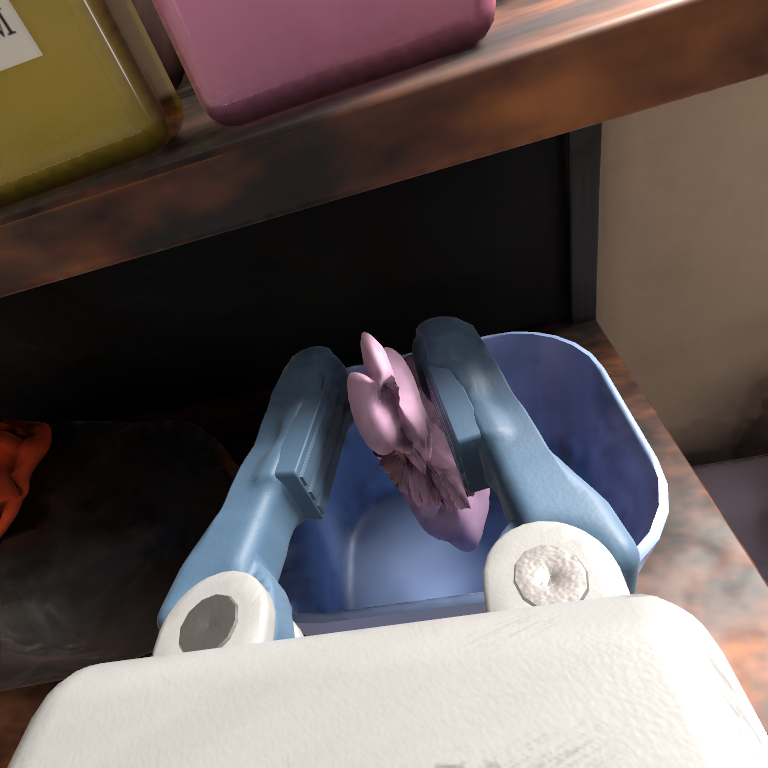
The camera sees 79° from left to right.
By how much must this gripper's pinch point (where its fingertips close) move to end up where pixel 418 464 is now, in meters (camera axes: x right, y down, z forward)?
(0.010, 0.028, 0.013)

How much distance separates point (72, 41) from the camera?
3.33 inches

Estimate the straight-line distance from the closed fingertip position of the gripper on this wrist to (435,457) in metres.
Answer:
0.03

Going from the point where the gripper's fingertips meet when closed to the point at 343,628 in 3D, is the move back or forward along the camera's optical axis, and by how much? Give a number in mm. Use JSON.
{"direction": "forward", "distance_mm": 31}

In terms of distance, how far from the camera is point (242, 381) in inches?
16.75

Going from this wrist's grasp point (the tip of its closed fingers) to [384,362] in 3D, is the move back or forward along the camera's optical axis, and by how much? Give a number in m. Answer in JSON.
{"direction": "back", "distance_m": 0.034}

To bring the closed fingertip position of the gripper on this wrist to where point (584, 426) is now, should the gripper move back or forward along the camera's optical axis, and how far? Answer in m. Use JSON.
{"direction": "forward", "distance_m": 0.100}

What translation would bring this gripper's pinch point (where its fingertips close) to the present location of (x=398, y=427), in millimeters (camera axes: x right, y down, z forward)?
(3, 13, -28)

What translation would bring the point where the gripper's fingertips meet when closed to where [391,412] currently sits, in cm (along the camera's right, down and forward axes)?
(0.2, 1.0, -2.9)

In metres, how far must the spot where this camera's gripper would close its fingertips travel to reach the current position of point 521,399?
0.15

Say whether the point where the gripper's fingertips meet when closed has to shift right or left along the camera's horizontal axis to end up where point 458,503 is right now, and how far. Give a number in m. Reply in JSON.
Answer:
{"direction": "right", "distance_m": 0.022}

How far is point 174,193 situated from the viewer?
0.293 feet

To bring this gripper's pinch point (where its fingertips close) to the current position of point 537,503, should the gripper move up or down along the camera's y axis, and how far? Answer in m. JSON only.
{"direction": "down", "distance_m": 0.023}

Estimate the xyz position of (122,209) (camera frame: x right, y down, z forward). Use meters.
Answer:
(-0.052, -0.034, 0.091)

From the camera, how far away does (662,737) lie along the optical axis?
0.04m

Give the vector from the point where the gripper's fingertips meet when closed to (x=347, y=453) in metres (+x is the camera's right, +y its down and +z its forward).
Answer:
(-0.021, 0.045, 0.149)

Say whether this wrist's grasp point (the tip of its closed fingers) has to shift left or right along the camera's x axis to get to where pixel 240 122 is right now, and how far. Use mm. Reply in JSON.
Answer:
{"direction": "left", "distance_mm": 29}

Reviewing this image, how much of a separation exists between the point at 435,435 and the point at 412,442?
2.1 cm

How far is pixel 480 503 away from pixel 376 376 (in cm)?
11.0
